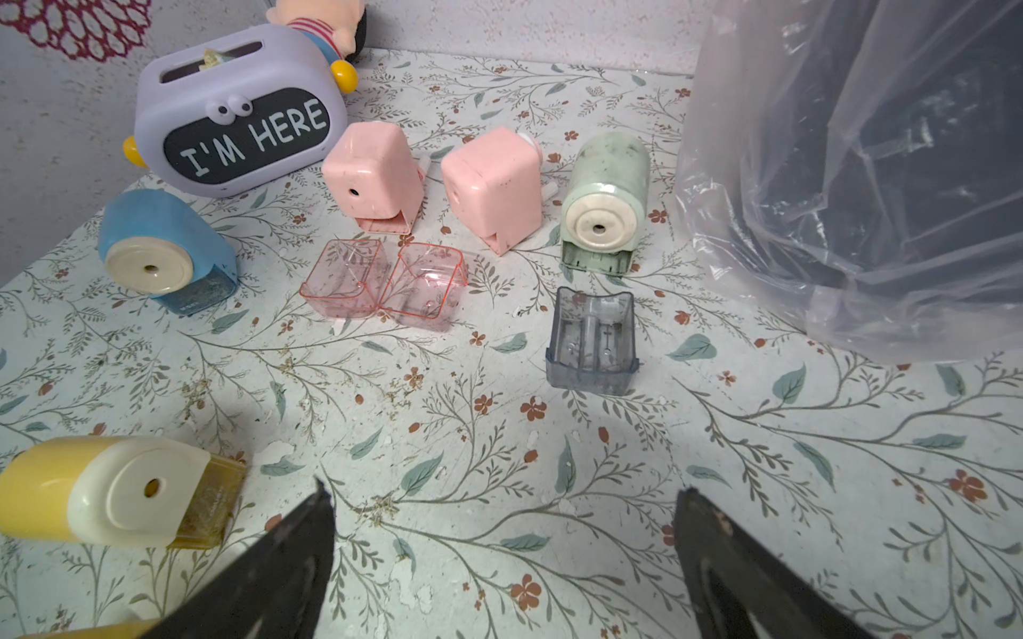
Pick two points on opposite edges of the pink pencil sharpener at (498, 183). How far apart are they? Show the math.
Physical size ≈ 8.6 cm
Opposite edges: (473, 140), (528, 235)
Size in the image = √((528 - 473)² + (235 - 140)²) = 110 px
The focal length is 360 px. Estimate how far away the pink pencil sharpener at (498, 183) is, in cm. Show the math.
Depth = focal length × physical size / size in the image = 360 × 8.6 / 110 = 28.1 cm
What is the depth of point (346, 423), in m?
0.26
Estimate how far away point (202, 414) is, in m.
0.27
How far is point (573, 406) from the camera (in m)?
0.25
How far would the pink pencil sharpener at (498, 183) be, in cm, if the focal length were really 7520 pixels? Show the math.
Depth = focal length × physical size / size in the image = 7520 × 8.6 / 110 = 587.9 cm
